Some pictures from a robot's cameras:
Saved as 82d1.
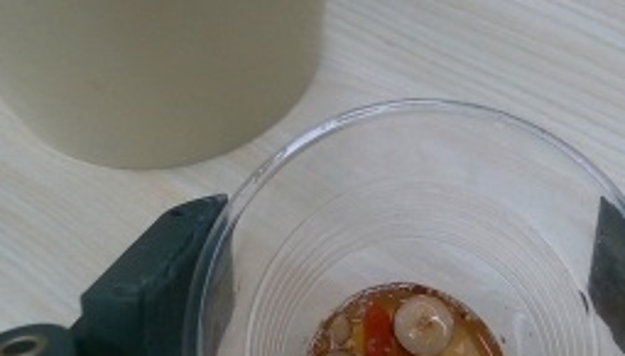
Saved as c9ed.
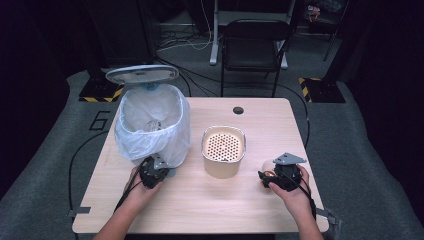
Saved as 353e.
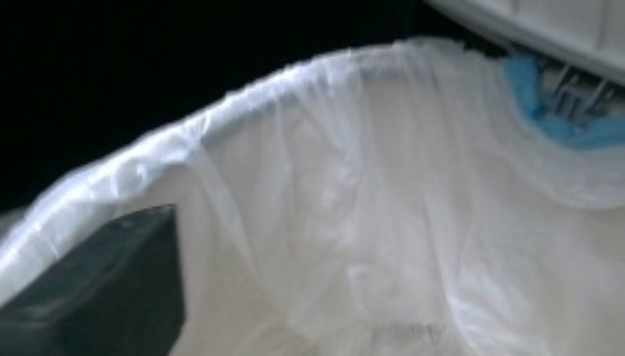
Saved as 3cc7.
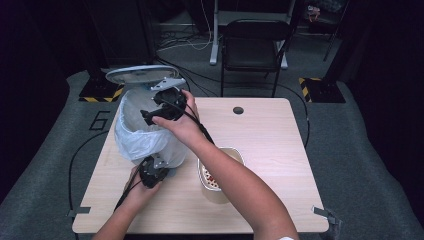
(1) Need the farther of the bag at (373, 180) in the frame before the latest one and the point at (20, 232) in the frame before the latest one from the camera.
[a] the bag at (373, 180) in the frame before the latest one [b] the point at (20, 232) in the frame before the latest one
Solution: a
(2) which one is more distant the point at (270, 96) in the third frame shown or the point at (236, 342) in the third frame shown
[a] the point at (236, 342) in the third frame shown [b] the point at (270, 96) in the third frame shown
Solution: a
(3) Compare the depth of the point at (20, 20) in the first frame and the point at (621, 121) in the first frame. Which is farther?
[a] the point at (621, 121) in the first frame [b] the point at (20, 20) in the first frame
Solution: a
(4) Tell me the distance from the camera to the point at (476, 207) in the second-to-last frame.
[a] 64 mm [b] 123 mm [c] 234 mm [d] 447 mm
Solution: c
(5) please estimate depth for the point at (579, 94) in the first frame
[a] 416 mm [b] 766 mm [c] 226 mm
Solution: c
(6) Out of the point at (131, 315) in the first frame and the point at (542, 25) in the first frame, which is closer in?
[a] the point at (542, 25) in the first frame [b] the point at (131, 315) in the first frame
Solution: b
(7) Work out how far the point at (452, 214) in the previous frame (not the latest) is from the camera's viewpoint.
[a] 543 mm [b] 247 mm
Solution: b
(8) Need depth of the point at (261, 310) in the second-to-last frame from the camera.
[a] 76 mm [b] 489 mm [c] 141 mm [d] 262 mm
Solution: d
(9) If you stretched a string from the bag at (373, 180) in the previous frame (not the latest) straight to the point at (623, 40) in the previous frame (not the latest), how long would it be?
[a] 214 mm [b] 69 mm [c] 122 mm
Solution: c
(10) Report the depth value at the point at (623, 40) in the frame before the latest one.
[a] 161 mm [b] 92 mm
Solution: a
